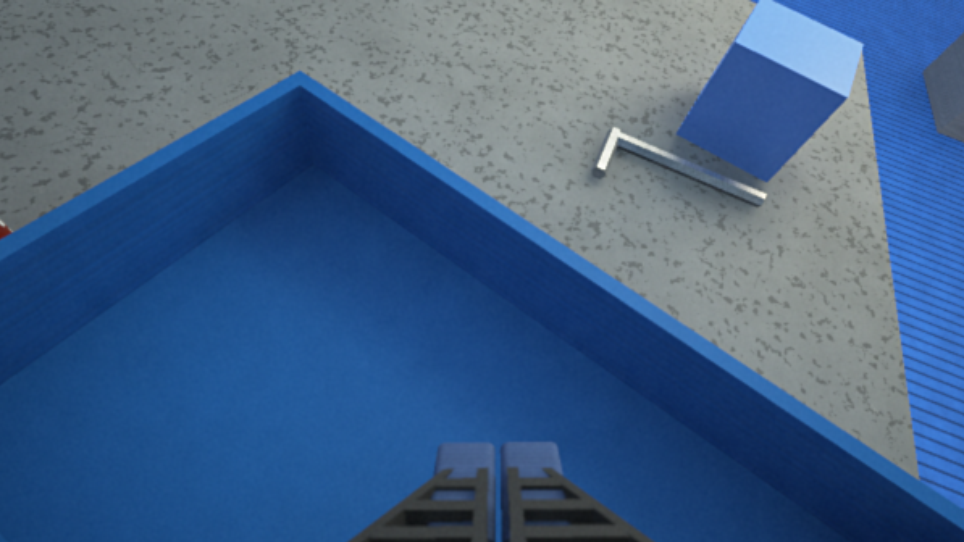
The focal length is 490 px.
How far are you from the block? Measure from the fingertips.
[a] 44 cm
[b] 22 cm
b
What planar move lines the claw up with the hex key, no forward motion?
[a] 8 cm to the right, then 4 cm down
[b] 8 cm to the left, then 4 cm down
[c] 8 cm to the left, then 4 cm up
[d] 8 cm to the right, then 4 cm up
d
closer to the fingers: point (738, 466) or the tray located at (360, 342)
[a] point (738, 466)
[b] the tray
b
